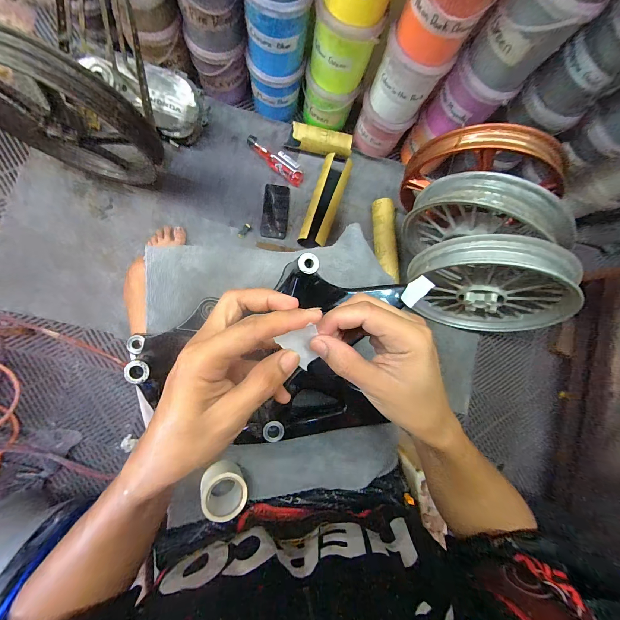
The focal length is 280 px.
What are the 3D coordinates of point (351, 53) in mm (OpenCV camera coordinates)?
(95, -582, 638)

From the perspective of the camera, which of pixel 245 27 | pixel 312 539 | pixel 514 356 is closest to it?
pixel 312 539

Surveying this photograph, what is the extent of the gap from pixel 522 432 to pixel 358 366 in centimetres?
102.7

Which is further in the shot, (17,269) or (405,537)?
(17,269)

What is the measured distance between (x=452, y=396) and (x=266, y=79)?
107.8cm

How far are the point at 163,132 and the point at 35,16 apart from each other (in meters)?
0.531

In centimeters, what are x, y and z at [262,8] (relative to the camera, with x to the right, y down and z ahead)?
(-9.8, -62.3, 58.2)

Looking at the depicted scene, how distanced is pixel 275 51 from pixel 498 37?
0.465 m

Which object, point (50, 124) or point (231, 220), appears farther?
point (231, 220)

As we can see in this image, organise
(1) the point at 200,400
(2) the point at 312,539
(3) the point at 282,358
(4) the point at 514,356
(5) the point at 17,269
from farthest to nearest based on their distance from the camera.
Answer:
1. (4) the point at 514,356
2. (5) the point at 17,269
3. (2) the point at 312,539
4. (3) the point at 282,358
5. (1) the point at 200,400

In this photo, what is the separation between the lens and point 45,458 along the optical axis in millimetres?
736

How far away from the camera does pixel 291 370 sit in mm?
196

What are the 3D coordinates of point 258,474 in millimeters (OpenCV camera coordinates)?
(-69, 219, 377)

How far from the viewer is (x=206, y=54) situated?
724 mm

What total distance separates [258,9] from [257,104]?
24.1 centimetres

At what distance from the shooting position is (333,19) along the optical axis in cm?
58.1

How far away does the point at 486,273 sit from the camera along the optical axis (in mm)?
661

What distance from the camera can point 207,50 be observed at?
715 mm

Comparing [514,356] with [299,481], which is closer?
[299,481]

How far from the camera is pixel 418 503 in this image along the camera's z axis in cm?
42.0

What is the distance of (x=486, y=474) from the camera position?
0.255 metres

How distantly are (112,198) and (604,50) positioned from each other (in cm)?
116.6

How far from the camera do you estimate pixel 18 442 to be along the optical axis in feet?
2.407
